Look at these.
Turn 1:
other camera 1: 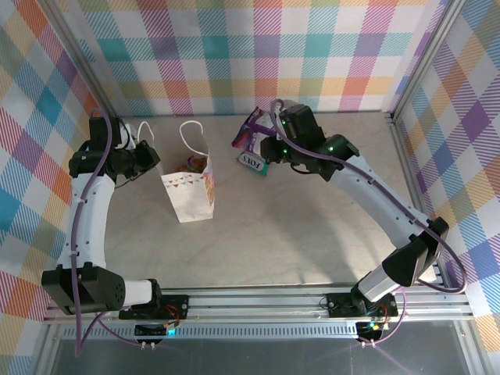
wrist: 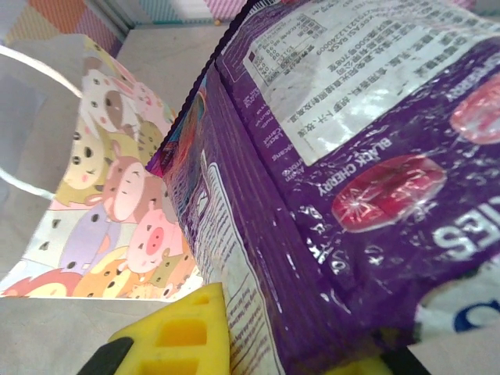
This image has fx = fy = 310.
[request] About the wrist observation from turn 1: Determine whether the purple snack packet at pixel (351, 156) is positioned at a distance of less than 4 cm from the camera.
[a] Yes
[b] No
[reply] b
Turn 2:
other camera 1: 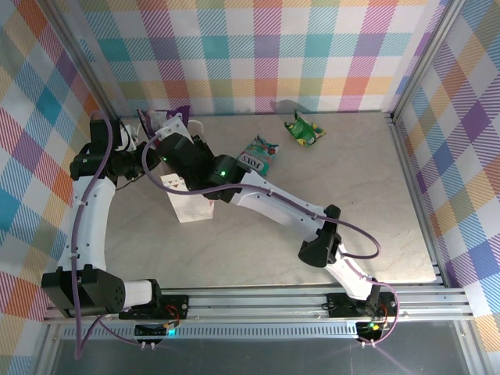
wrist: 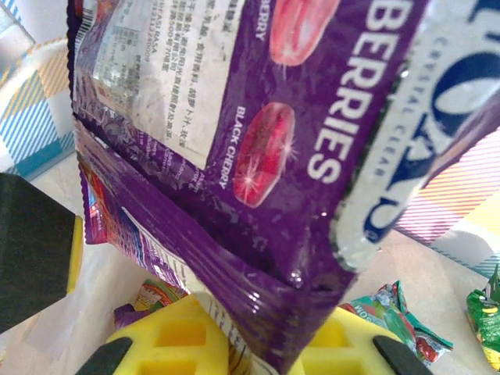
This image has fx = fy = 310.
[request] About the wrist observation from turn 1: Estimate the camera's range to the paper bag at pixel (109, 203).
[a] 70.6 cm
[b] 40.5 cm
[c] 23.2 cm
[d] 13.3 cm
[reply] c
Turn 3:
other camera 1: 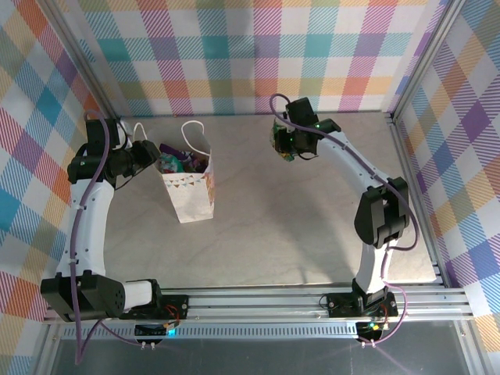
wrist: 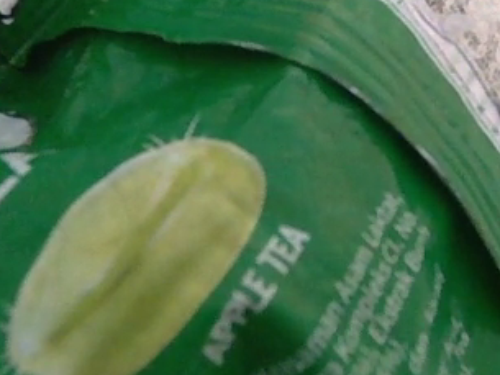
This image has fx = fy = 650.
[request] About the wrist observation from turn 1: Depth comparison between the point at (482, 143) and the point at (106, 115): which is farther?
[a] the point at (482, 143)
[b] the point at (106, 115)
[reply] b
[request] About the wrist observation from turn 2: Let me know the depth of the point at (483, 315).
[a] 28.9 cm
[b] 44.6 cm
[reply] b
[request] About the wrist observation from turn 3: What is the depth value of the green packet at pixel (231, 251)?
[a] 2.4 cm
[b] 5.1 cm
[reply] b
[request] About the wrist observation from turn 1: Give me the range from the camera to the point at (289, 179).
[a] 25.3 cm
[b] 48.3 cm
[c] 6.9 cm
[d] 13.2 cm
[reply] c
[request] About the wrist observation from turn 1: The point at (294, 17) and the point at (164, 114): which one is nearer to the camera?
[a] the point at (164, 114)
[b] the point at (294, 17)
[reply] b
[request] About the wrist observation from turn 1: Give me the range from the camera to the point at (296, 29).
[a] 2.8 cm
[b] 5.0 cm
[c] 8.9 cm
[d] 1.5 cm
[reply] c
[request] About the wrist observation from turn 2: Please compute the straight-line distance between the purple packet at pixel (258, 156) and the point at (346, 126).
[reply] 1.6 cm
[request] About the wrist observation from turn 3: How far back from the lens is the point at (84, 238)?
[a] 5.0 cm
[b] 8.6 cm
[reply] a
